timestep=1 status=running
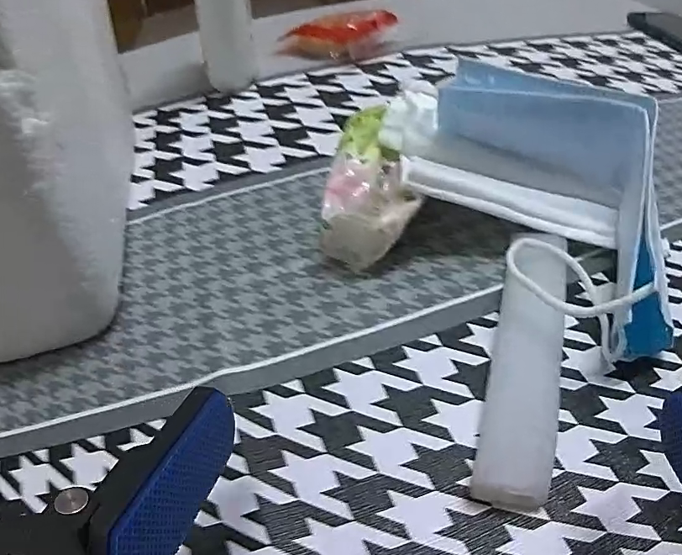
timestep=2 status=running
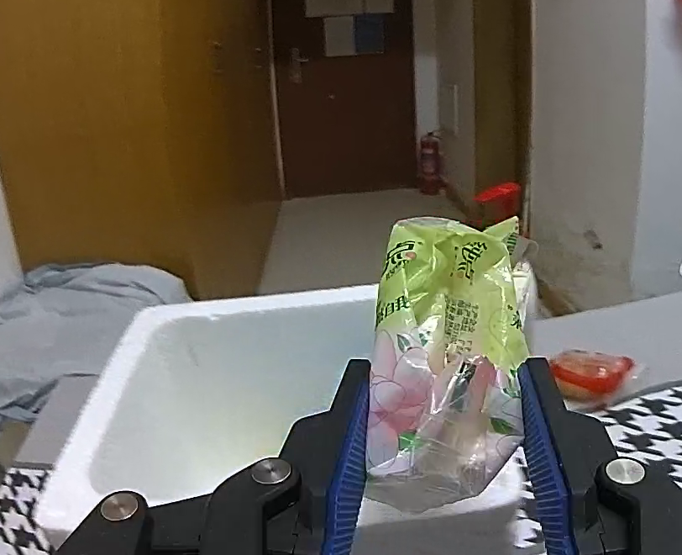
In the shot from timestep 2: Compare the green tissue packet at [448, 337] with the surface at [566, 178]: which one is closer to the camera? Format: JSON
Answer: {"estimate": "green tissue packet at [448, 337]"}
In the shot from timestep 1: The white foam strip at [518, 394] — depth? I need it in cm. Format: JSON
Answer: {"estimate_cm": 14.2}
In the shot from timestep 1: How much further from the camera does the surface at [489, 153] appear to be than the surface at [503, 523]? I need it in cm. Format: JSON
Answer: {"estimate_cm": 7.8}
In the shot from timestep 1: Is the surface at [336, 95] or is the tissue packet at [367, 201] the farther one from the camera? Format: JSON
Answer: {"estimate": "surface at [336, 95]"}
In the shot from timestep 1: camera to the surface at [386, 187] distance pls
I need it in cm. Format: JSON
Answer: {"estimate_cm": 19.1}
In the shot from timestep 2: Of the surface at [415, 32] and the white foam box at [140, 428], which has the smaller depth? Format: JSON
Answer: {"estimate": "white foam box at [140, 428]"}
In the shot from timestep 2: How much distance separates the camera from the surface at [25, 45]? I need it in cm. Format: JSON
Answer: {"estimate_cm": 114.2}
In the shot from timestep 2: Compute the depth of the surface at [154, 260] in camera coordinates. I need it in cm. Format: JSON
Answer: {"estimate_cm": 140.9}
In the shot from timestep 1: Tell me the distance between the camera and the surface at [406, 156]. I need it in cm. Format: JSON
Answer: {"estimate_cm": 20.1}
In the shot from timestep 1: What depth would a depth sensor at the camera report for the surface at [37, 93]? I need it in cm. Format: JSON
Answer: {"estimate_cm": 13.7}
